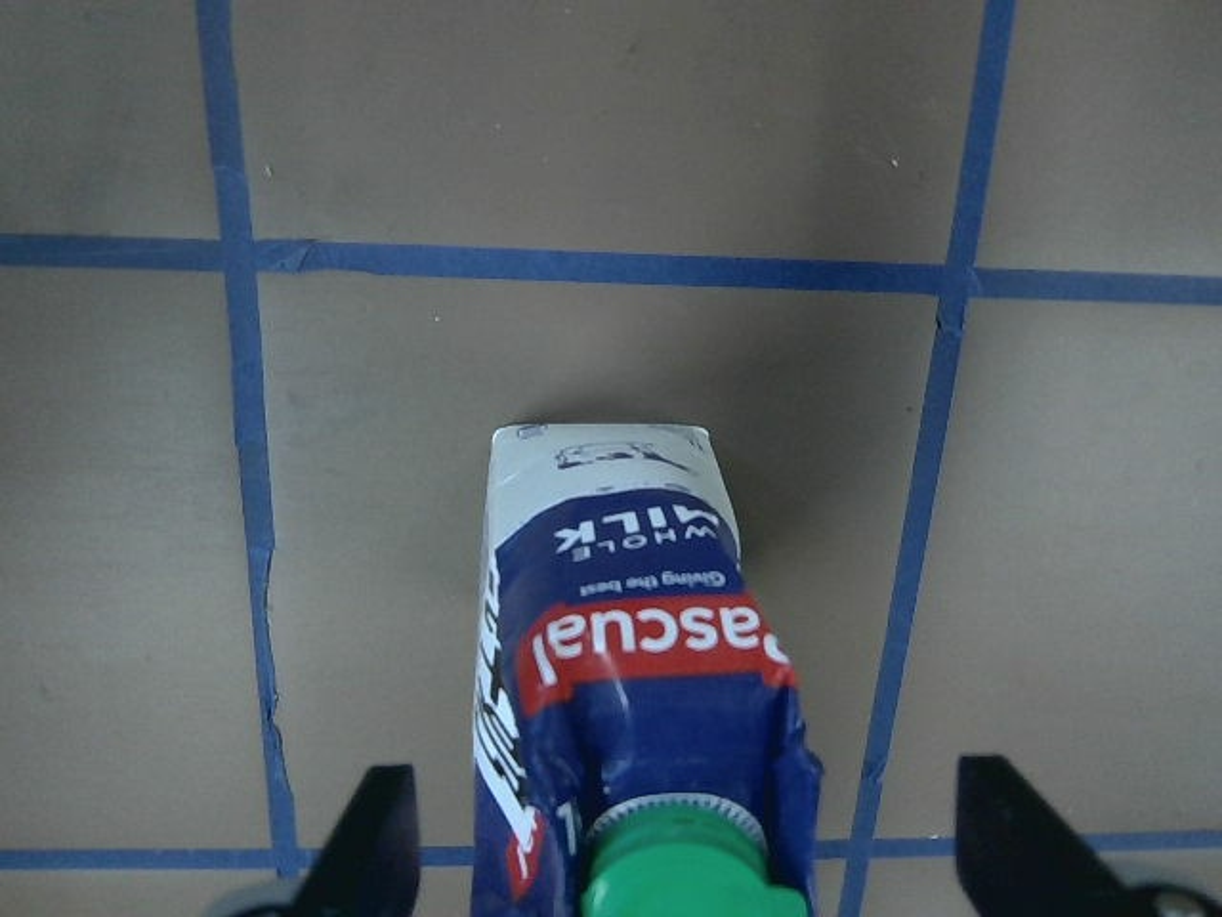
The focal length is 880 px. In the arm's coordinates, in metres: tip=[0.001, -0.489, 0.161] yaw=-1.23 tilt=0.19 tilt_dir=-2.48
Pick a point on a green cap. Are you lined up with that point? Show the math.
Green cap: pixel (669, 860)
Where the gripper would land: (682, 784)
Gap right in the picture ≈ -0.006 m
Gap up in the picture ≈ 0.005 m (as if seen from straight overhead; perspective puts the point's pixel below the landing spot)
Picture right, in the arm's axes = (cos(yaw), sin(yaw)) = (cos(-1.23), sin(-1.23)) = (0.334, -0.942)
Picture up, in the arm's axes = (-sin(yaw), cos(yaw)) = (0.942, 0.334)
Move = gap right × picture right + gap up × picture up = -0.006 × (0.334, -0.942) + 0.005 × (0.942, 0.334) = (0.003, 0.007) m
Target = tip + move = (0.001, -0.489) + (0.003, 0.007) = (0.004, -0.482) m
Distance to move = √(0.003² + 0.007²) = 0.008 m
Lined up (within 0.02 m)? 0.008 < 0.02, so yes
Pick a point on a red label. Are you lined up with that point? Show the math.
Red label: pixel (673, 635)
Where the gripper would land: (682, 784)
Gap right in the picture ≈ -0.001 m
Gap up in the picture ≈ 0.029 m
Picture right, in the arm's axes = (cos(yaw), sin(yaw)) = (cos(-1.23), sin(-1.23)) = (0.334, -0.942)
Picture up, in the arm's axes = (-sin(yaw), cos(yaw)) = (0.942, 0.334)
Move = gap right × picture right + gap up × picture up = -0.001 × (0.334, -0.942) + 0.029 × (0.942, 0.334) = (0.027, 0.011) m
Target = tip + move = (0.001, -0.489) + (0.027, 0.011) = (0.028, -0.478) m
Distance to move = √(0.027² + 0.011²) = 0.029 m
Lined up (within 0.02 m)? 0.029 ≥ 0.02, so no
